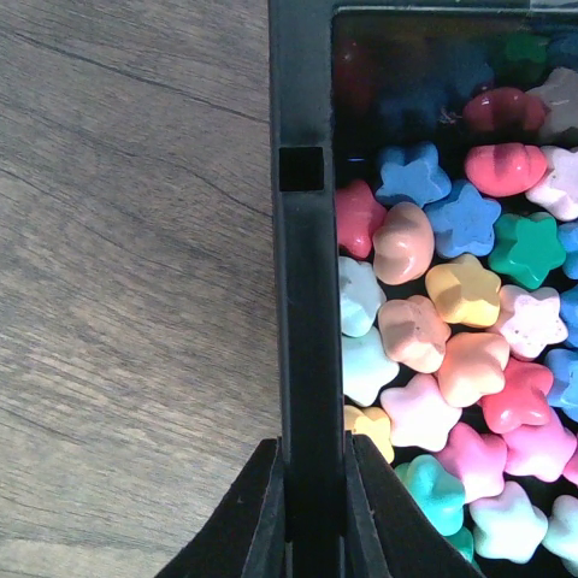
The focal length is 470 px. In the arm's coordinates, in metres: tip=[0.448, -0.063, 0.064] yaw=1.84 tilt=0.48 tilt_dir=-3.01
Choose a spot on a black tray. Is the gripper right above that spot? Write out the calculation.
Black tray: pixel (306, 241)
Spot straight below the gripper: (316, 465)
Gap right in the picture ≈ -0.003 m
Gap up in the picture ≈ 0.042 m
Picture right, in the arm's axes = (cos(yaw), sin(yaw)) = (cos(1.84), sin(1.84)) = (-0.266, 0.964)
Picture up, in the arm's axes = (-sin(yaw), cos(yaw)) = (-0.964, -0.266)
Move = gap right · picture right + gap up · picture up = -0.003 · (-0.266, 0.964) + 0.042 · (-0.964, -0.266) = (-0.040, -0.014) m
New position = tip + move = (0.448, -0.063) + (-0.040, -0.014) = (0.408, -0.077) m
Length of the move = √((-0.040)² + (-0.014)²) = 0.042 m
Lined up (within 0.02 m)? 0.042 ≥ 0.02, so no
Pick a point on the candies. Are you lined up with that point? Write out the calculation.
Candies: pixel (489, 301)
Spot straight below the gripper: (316, 465)
Gap right in the picture ≈ 0.052 m
Gap up in the picture ≈ 0.033 m
Picture right, in the arm's axes = (cos(yaw), sin(yaw)) = (cos(1.84), sin(1.84)) = (-0.266, 0.964)
Picture up, in the arm's axes = (-sin(yaw), cos(yaw)) = (-0.964, -0.266)
Move = gap right · picture right + gap up · picture up = 0.052 · (-0.266, 0.964) + 0.033 · (-0.964, -0.266) = (-0.046, 0.041) m
New position = tip + move = (0.448, -0.063) + (-0.046, 0.041) = (0.402, -0.022) m
Length of the move = √((-0.046)² + 0.041²) = 0.062 m
Lined up (within 0.02 m)? 0.062 ≥ 0.02, so no
